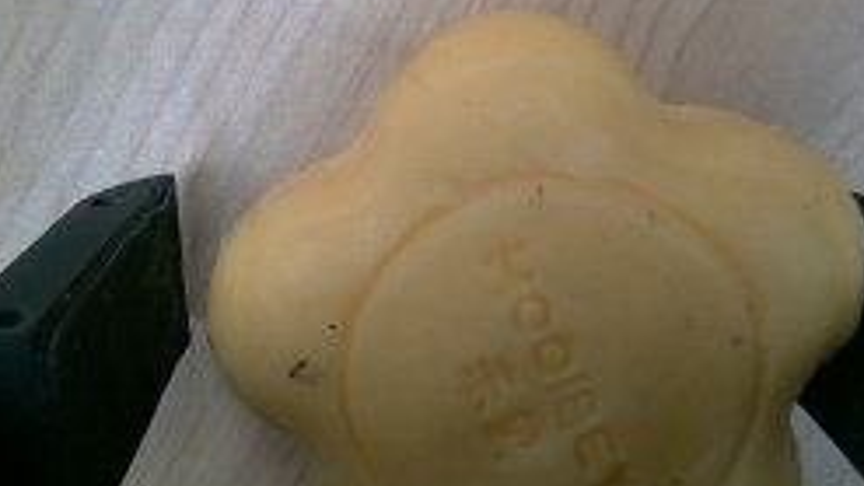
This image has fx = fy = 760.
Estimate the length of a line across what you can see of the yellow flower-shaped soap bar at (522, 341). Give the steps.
Actual size ≈ 5.4 cm
Endpoints: (257, 204), (797, 484)
Apparent size = √((797 − 257)² + (484 − 204)²) = 608 px
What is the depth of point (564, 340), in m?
0.061
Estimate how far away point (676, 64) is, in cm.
9.8
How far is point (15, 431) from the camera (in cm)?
6.3
